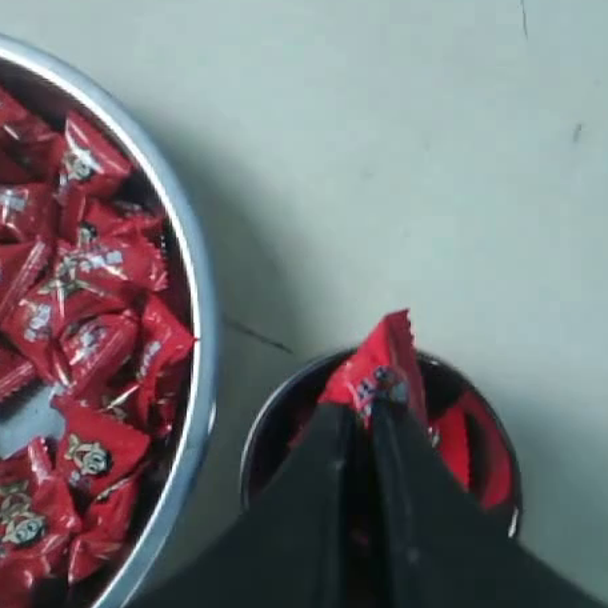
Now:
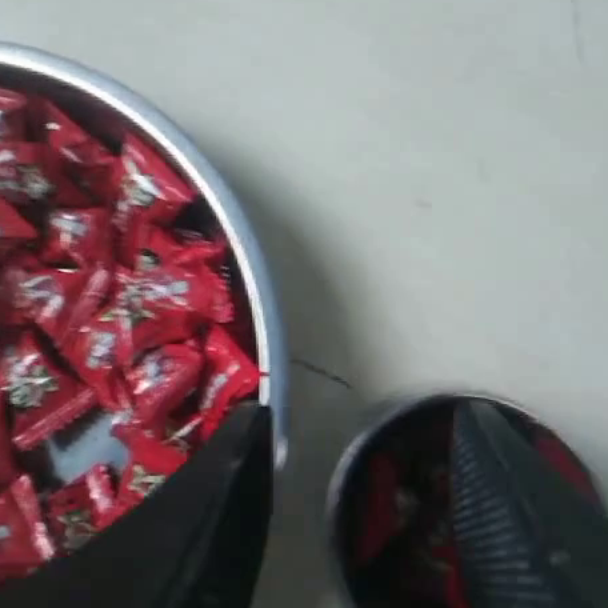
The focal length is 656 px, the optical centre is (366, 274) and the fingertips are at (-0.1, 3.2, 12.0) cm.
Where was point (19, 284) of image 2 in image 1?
out of view
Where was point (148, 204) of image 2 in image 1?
[88, 178]
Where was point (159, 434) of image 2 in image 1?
[94, 403]
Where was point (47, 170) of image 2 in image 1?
out of view
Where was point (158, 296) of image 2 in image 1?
[94, 266]
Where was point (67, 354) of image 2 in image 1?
[5, 327]
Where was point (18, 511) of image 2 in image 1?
out of view
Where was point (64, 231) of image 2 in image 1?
[4, 206]
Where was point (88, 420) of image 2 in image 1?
[28, 393]
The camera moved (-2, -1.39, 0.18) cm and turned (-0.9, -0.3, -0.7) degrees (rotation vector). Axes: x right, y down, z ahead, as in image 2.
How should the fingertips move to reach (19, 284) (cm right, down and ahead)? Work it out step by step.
Match in image 1: out of view, so can't triangulate
Depth by eye ≈ 22.4 cm
Right of the camera ≈ -11.7 cm
Down from the camera ≈ 0.3 cm
Offset = (right, down, depth) − fingertips = (-11.7, 0.3, 22.4) − (-0.1, 3.2, 12.0) = (-11.6, -2.9, 10.4) cm
If I closed now, would that point be between the fingertips? no
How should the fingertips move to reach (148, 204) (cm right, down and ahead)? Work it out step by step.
Match in image 1: (88, 178)
Lens distortion: small
Without the rotation = (88, 178) rotated by (0.9, 0.3, 0.7) degrees = (93, 164)
Disparity in x = 93 − 148 = -55 px
Pixels from centre = 93 − 366 = -273 px
Depth = (focal length × move right − pixels from centre × move ahead) / disparity = (656 × (-2) − (-273) × 0.18) / (-55) = (-1312 − (-49.14)) / (-55) = -1262.86 / (-55) = 23.0 cm
Right of the camera = (x − centre x) × depth / focal length = (148 − 366) × 23.0 / 656 = -7.6 cm
Down from the camera = (y − centre y) × depth / focal length = (204 − 274) × 23.0 / 656 = -2.5 cm
Offset = (right, down, depth) − fingertips = (-7.6, -2.5, 23.0) − (-0.1, 3.2, 12.0) = (-7.5, -5.7, 11.0) cm
If I closed now, would that point be between the fingertips? no
